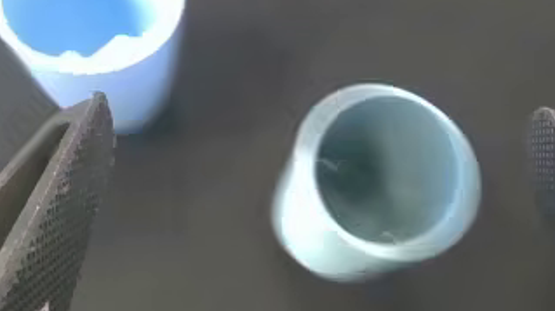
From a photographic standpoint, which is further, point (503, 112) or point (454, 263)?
point (503, 112)

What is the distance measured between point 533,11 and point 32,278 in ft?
1.285

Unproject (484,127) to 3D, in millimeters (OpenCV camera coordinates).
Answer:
(131, -18, 356)

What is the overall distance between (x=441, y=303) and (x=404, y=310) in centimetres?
2.2

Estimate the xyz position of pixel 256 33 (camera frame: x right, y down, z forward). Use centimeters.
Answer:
(-1.3, -7.6, 35.3)

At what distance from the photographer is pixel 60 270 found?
99 millimetres

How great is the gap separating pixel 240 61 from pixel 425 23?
128mm

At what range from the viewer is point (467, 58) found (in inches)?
14.58

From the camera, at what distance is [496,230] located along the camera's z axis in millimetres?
335

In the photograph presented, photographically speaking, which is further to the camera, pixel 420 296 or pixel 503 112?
pixel 503 112

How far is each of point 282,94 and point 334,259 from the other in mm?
123

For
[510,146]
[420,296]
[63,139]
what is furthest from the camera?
[510,146]

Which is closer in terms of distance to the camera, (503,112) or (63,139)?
(63,139)

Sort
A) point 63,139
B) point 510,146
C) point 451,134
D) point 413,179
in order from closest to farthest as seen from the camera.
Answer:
point 63,139
point 451,134
point 413,179
point 510,146

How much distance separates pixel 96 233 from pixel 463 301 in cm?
20.5

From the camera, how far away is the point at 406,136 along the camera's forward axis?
260 mm

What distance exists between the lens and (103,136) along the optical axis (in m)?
0.126

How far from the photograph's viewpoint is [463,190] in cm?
23.1

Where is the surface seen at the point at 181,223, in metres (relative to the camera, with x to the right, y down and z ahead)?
(-0.052, 0.037, 0.307)

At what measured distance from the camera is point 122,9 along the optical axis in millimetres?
297

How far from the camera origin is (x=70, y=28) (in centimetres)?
29.5

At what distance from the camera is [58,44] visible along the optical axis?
0.293 m

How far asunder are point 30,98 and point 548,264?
0.316 m
